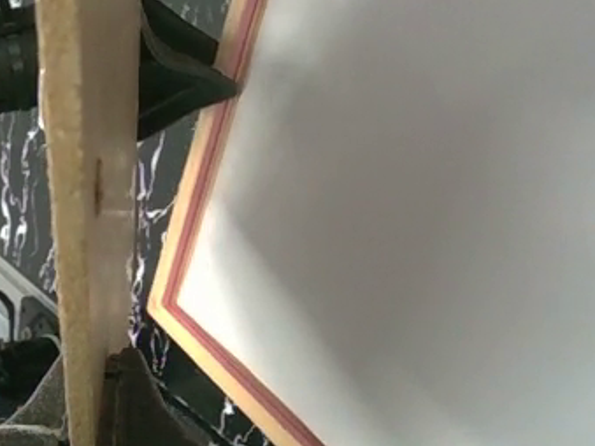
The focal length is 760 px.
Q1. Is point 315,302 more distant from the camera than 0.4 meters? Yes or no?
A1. Yes.

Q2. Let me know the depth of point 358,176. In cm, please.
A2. 44.6 centimeters.

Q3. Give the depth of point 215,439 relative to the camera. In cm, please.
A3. 55.1 centimeters.

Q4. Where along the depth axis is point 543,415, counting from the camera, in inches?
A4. 14.8 inches.

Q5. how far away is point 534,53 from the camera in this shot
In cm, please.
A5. 37.7 centimeters.

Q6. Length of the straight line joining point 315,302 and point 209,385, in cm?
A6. 12.9 centimeters.

